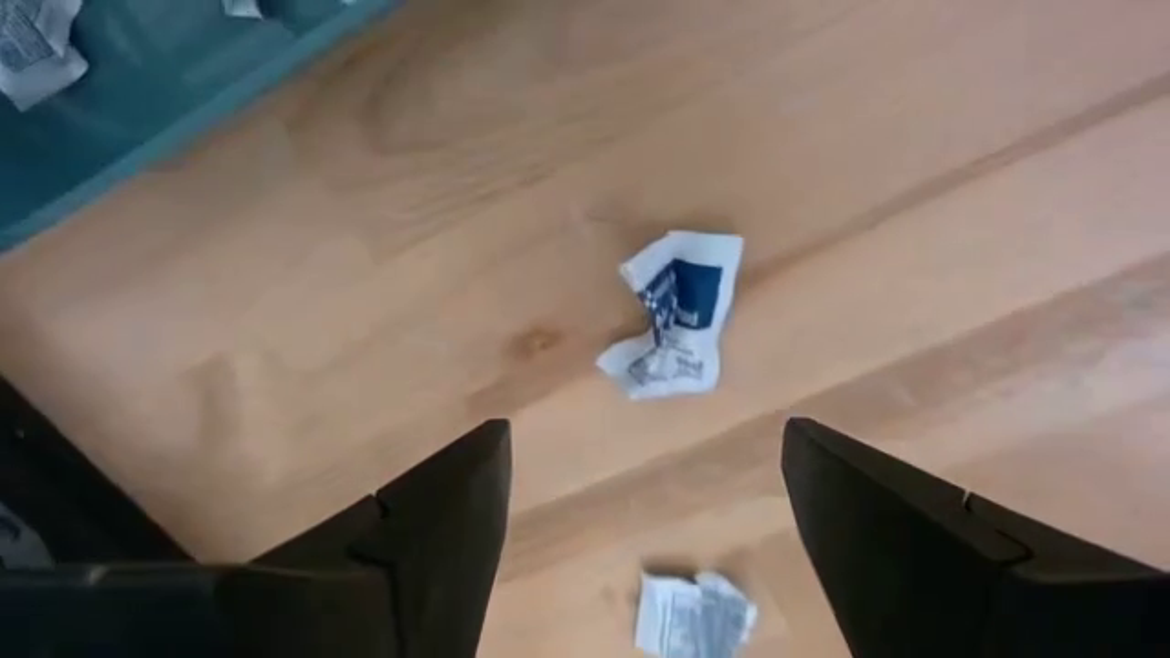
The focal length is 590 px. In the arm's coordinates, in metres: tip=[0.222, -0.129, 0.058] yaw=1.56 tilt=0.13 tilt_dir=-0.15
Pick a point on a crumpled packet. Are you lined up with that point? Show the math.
Crumpled packet: at (673, 337)
Spot straight below the gripper: (630, 301)
Offset right in the image ≈ 0.011 m
Offset up in the image ≈ -0.008 m
Image right, in the arm's axes = (cos(yaw), sin(yaw)) = (cos(1.56), sin(1.56)) = (0.011, 1.000)
Image up, in the arm's axes = (-sin(yaw), cos(yaw)) = (-1.000, 0.011)
Move = offset right · image right + offset up · image up = 0.011 · (0.011, 1.000) + (-0.008) · (-1.000, 0.011) = (0.008, 0.011) m
Goal = tip + move = (0.222, -0.129) + (0.008, 0.011) = (0.230, -0.118) m
Distance to move = √(0.008² + 0.011²) = 0.014 m
Lined up (within 0.02 m)? 0.014 < 0.02, so yes
